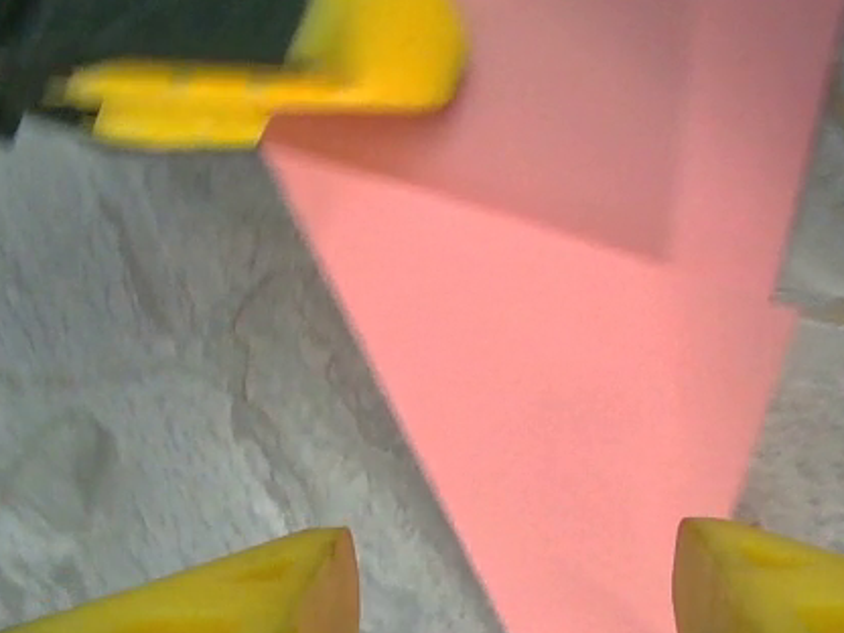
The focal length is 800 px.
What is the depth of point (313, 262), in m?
0.19
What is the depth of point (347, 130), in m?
0.15
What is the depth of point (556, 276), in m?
0.15
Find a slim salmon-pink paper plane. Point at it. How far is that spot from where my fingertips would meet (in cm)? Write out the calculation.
Where the fingertips would meet: pixel (516, 562), depth ≈ 9.3 cm
Slim salmon-pink paper plane: pixel (548, 256), depth ≈ 14.9 cm
Forward = object depth − fingertip depth = 14.9 − 9.3 = 5.6 cm
Right of the fingertips ≈ 0.7 cm
Down from the fingertips ≈ -3.7 cm
Distance = √(forward² + right² + down²) = √(5.6² + 0.7² + (-3.7)²) = 6.7 cm
